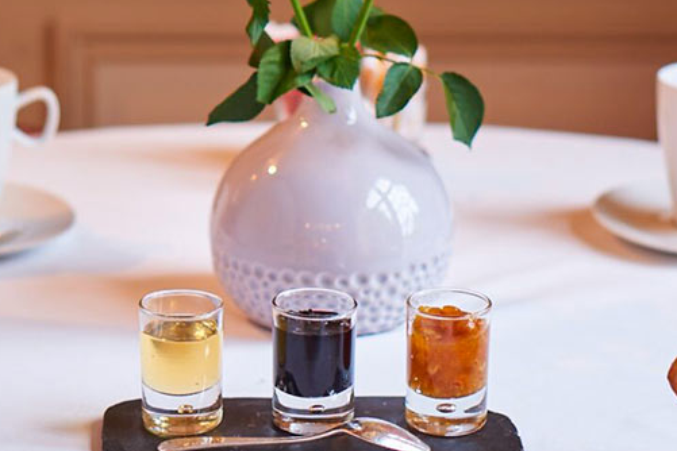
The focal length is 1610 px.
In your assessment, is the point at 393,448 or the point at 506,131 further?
the point at 506,131

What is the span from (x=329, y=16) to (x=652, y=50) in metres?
1.69

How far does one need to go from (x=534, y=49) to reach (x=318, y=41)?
163 centimetres

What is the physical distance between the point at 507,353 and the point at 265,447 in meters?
0.27

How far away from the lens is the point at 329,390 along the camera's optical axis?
3.45ft

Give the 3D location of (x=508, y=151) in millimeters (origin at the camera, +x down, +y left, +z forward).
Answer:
(-81, -186, 1782)

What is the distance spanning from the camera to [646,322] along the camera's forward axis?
1291mm

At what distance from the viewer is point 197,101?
9.01 ft

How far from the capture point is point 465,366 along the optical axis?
3.42ft

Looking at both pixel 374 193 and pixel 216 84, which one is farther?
pixel 216 84

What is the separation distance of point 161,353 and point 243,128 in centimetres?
85

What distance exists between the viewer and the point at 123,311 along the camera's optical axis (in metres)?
1.29

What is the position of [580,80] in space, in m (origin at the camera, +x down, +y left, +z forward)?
(-0.25, -0.41, 2.77)

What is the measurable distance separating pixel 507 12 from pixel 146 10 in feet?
1.98

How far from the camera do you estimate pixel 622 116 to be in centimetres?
280

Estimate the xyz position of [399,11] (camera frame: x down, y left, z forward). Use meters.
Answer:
(-0.36, -0.10, 2.69)

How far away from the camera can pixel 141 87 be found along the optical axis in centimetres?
274

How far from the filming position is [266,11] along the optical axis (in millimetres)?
1135

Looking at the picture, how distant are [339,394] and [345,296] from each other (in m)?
0.07

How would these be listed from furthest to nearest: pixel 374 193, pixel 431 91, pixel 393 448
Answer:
1. pixel 431 91
2. pixel 374 193
3. pixel 393 448

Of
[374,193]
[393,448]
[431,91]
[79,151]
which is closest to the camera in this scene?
[393,448]

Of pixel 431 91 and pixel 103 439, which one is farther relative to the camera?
pixel 431 91

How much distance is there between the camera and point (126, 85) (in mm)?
2733
